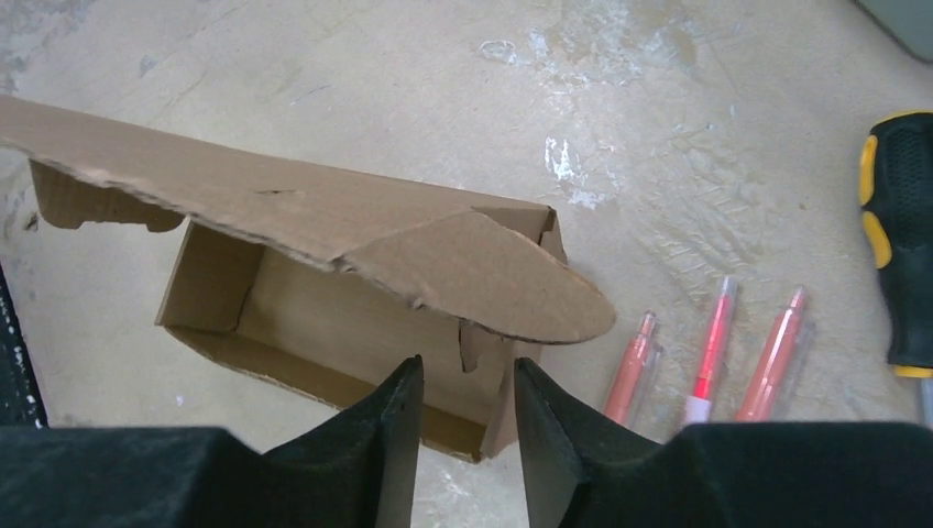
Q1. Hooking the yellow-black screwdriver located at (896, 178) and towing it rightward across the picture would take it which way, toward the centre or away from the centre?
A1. away from the centre

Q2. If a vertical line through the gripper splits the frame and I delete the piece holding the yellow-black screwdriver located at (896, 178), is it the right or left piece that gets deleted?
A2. right

